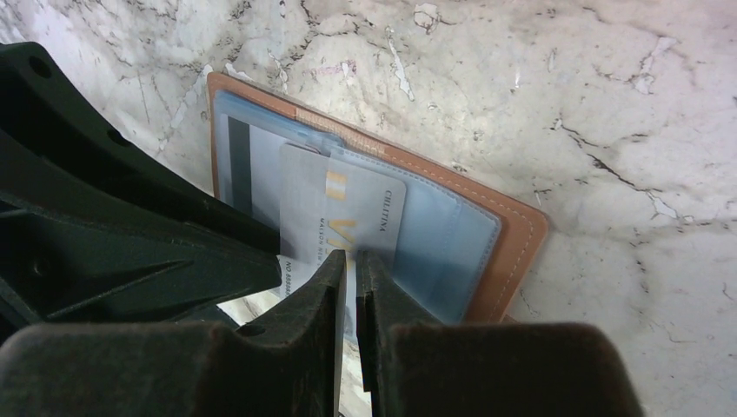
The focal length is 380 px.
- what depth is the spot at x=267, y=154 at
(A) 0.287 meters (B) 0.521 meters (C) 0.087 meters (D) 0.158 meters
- D
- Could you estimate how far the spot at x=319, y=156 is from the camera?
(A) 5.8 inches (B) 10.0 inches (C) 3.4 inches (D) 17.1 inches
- A
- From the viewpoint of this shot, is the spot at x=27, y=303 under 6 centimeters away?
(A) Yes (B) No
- B
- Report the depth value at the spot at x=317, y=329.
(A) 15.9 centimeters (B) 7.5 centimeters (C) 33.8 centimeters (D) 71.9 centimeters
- B
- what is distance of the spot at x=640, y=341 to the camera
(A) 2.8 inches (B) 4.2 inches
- B
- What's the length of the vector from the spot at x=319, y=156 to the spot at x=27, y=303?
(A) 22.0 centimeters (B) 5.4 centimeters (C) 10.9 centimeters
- C
